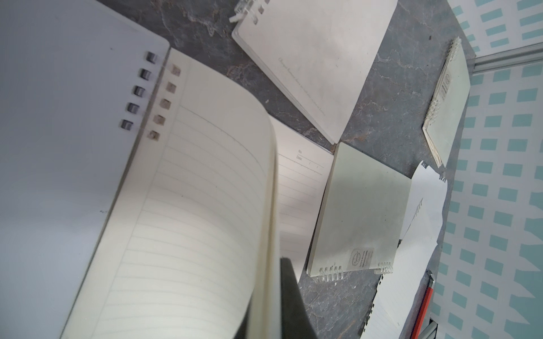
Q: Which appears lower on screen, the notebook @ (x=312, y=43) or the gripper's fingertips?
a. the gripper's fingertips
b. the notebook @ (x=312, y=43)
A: a. the gripper's fingertips
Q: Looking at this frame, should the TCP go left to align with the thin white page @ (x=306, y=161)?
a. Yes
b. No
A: b. No
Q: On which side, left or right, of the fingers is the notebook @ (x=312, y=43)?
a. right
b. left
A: a. right
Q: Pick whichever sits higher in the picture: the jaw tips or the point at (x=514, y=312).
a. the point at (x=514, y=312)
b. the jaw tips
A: b. the jaw tips
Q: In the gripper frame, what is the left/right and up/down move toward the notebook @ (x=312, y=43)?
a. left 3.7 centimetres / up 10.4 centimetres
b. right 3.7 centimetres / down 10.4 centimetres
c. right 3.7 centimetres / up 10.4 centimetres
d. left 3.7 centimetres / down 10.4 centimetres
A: c. right 3.7 centimetres / up 10.4 centimetres
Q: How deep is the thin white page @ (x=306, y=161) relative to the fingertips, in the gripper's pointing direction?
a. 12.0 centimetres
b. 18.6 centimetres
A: a. 12.0 centimetres
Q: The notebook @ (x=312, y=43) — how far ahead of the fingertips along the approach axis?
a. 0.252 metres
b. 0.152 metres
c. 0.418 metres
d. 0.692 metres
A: b. 0.152 metres
